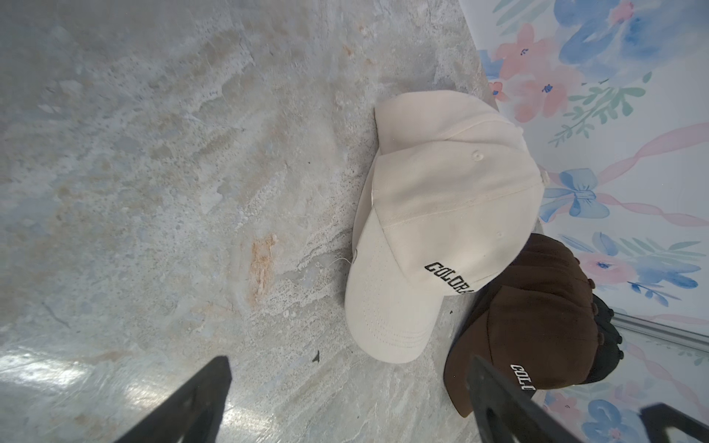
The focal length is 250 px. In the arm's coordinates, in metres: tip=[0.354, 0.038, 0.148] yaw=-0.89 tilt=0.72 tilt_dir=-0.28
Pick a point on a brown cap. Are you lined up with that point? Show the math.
Brown cap: pixel (533, 329)
Going straight down, the gripper lands at: (254, 278)
Error right in the picture ~ 0.355 m
Error up in the picture ~ -0.113 m
Picture right, in the arm's axes = (cos(yaw), sin(yaw)) = (cos(-0.89), sin(-0.89)) = (0.629, -0.777)
Picture up, in the arm's axes = (-sin(yaw), cos(yaw)) = (0.777, 0.629)
Move = error right * picture right + error up * picture up = 0.355 * (0.629, -0.777) + (-0.113) * (0.777, 0.629) = (0.135, -0.347) m
New position = tip + move = (0.354, 0.038) + (0.135, -0.347) = (0.489, -0.309) m
Distance to move = sqrt(0.135**2 + (-0.347)**2) = 0.372 m
Lined up (within 0.02 m)? 0.372 >= 0.02, so no
